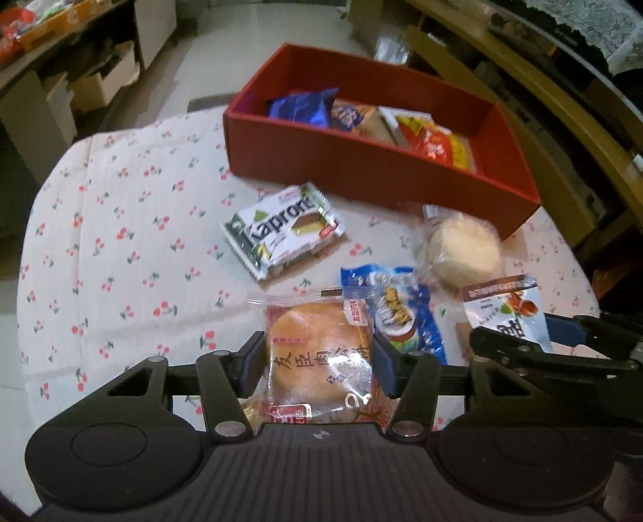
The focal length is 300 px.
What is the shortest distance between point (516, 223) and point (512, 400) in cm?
24.2

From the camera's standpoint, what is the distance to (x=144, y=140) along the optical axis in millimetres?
269

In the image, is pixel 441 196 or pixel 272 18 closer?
pixel 441 196

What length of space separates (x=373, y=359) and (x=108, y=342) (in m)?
0.187

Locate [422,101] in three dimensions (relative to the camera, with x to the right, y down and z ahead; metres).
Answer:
(0.133, -0.220, 0.329)

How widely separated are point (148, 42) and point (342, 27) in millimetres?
1218

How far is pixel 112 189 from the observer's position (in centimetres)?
23.7

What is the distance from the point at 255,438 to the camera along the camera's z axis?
0.058 metres

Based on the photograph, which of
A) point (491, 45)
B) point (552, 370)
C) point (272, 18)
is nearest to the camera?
point (552, 370)

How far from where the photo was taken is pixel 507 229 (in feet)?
0.835

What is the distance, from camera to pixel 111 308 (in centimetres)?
18.9

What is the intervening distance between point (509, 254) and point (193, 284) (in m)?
0.300

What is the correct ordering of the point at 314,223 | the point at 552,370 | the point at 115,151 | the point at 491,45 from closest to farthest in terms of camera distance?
the point at 552,370 < the point at 314,223 < the point at 115,151 < the point at 491,45

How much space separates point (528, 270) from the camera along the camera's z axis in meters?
0.265

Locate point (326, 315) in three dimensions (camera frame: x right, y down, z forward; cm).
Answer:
(0.3, 2.2, 14.9)

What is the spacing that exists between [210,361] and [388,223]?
20.7 centimetres

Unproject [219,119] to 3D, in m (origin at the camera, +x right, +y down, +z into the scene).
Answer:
(-0.117, -0.175, 0.302)

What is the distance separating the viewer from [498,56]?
0.332 meters

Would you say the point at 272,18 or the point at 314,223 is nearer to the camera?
the point at 314,223

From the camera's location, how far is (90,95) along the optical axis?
1.587 feet

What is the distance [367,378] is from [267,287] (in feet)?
0.366

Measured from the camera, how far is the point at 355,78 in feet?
1.054

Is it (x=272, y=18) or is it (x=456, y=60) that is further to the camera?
(x=272, y=18)
